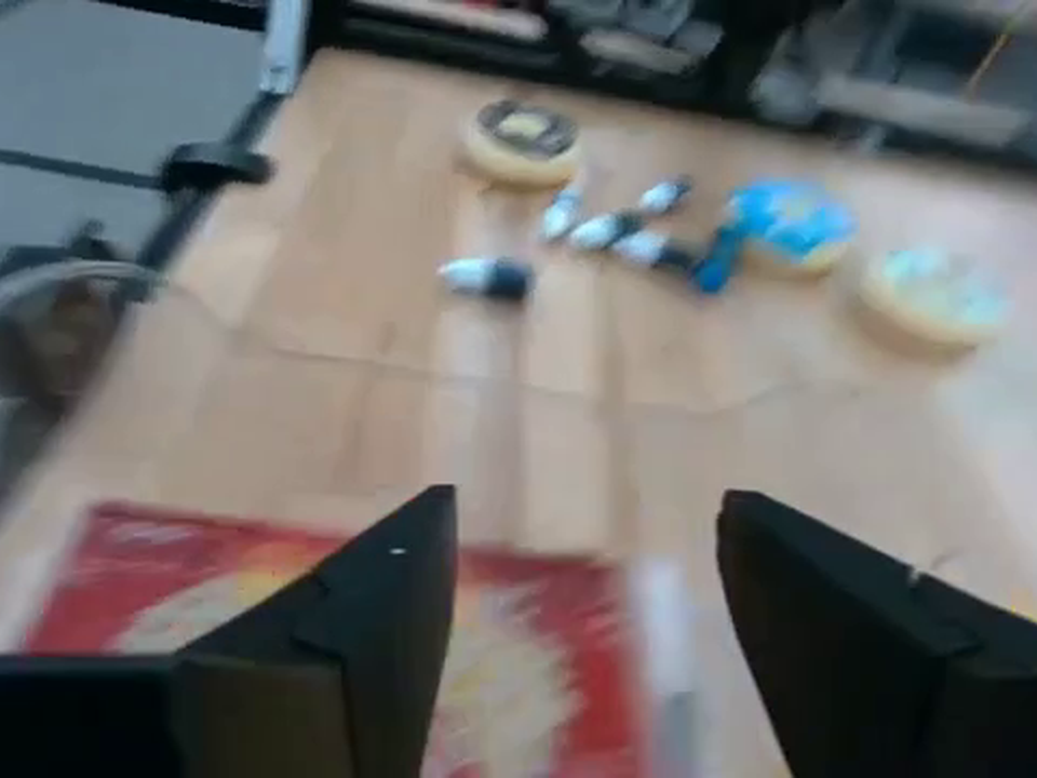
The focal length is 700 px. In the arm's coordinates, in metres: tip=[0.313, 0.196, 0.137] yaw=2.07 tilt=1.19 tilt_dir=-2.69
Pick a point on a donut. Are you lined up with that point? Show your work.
Donut: at (521, 141)
Where the gripper would land if it went straight down: below the image
Gap right in the image ≈ 0.002 m
Gap up in the image ≈ 0.395 m
Image right, in the arm's axes = (cos(yaw), sin(yaw)) = (cos(2.07), sin(2.07)) = (-0.479, 0.878)
Image up, in the arm's axes = (-sin(yaw), cos(yaw)) = (-0.878, -0.479)
Move = gap right × image right + gap up × image up = 0.002 × (-0.479, 0.878) + 0.395 × (-0.878, -0.479) = (-0.348, -0.187) m
Goal = tip + move = (0.313, 0.196) + (-0.348, -0.187) = (-0.035, 0.009) m
Length of the move = √((-0.348)² + (-0.187)²) = 0.395 m
Lined up (within 0.02 m)? 0.395 ≥ 0.02, so no
